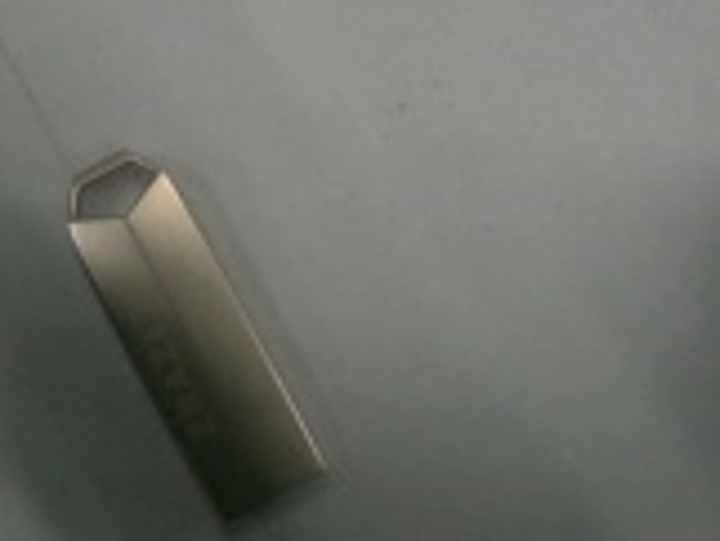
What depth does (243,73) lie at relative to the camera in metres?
0.104

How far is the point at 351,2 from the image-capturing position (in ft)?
0.343

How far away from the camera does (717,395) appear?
0.107m

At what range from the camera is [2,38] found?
0.102 m

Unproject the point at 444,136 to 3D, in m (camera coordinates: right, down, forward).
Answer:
(0.009, -0.014, 0.105)

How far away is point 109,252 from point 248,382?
0.020 m

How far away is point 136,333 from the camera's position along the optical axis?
0.335 ft

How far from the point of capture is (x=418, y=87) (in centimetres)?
10.5

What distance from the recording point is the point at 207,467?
103mm

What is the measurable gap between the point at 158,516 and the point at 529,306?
0.045 m

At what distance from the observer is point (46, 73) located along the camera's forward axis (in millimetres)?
102

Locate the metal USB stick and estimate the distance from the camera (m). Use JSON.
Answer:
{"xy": [199, 333], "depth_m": 0.102}

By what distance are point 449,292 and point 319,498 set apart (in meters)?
0.025

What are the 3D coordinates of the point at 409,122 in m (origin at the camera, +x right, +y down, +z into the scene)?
(0.005, -0.016, 0.105)
